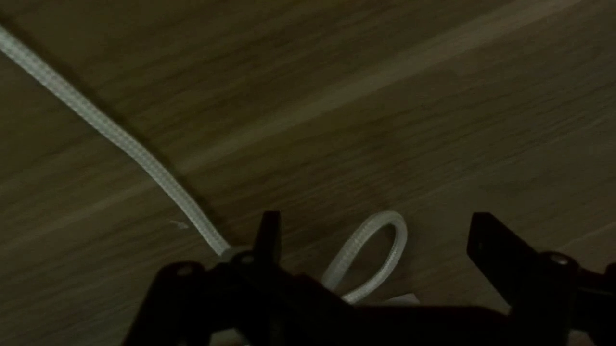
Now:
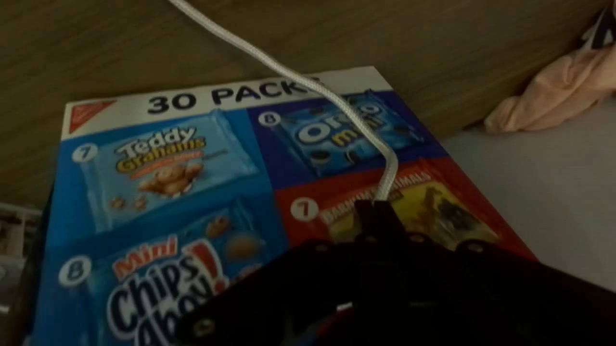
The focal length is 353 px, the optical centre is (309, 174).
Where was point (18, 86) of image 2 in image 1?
out of view
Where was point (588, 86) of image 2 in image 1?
out of view
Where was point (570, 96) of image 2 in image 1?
out of view
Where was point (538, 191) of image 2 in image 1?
out of view
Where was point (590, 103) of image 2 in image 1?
out of view
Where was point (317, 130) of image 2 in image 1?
out of view
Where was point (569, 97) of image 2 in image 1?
out of view
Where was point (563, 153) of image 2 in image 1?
out of view
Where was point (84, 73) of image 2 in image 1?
out of view
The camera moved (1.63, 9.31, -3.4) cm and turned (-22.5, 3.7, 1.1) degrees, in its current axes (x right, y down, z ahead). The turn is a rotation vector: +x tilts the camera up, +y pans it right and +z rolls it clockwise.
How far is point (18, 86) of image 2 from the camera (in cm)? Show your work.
Match in image 1: out of view, so can't triangulate
Depth ≈ 23.4 cm
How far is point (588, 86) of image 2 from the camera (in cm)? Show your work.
Match in image 1: out of view, so can't triangulate
Depth ≈ 35.3 cm
